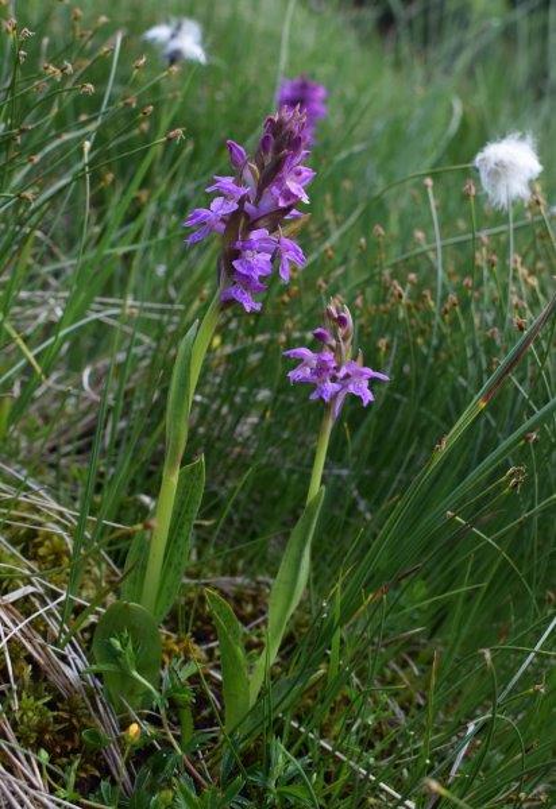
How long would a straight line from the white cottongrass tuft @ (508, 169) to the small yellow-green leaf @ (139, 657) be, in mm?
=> roughly 242 mm
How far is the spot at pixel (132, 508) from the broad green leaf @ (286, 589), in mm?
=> roughly 124 mm
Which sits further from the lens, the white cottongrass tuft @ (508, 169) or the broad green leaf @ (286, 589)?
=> the white cottongrass tuft
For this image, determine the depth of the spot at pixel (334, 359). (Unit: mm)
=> roughly 472 mm
